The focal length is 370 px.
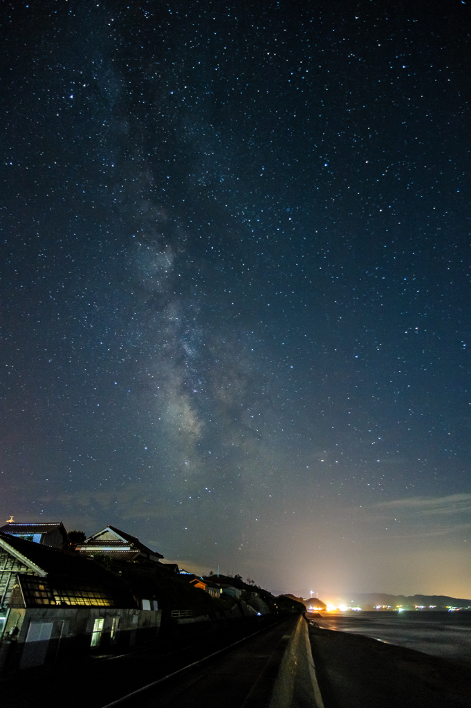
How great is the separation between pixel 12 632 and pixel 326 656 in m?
27.6

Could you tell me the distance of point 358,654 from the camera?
33.6 m

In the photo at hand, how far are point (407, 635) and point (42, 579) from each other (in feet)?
277

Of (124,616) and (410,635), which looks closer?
(124,616)

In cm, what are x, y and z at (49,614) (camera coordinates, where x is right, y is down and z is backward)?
(-944, 1321, -1881)

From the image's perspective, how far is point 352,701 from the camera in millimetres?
16438

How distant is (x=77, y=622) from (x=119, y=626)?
5.84 m

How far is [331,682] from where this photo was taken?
20.7m

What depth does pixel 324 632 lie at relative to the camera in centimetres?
6025

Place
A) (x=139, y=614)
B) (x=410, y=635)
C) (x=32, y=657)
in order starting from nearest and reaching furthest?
(x=32, y=657), (x=139, y=614), (x=410, y=635)

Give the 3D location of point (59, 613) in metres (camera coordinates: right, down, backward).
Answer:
(-9.23, 13.65, -19.48)

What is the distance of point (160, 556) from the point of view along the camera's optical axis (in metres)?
63.4

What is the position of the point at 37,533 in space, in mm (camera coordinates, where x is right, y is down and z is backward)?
(-25522, 23157, -47844)

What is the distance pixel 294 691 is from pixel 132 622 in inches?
611

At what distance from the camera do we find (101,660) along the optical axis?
1942 centimetres

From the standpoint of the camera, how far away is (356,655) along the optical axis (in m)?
32.7

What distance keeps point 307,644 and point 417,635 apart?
55.4m

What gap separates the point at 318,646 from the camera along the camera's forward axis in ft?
131

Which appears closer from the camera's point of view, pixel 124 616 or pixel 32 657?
pixel 32 657

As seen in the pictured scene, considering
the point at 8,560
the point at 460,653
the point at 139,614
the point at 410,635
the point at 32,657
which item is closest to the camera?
the point at 32,657

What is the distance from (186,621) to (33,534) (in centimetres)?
2238

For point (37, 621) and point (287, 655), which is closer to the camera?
point (37, 621)

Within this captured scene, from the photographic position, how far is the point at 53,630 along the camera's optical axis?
18.8 m
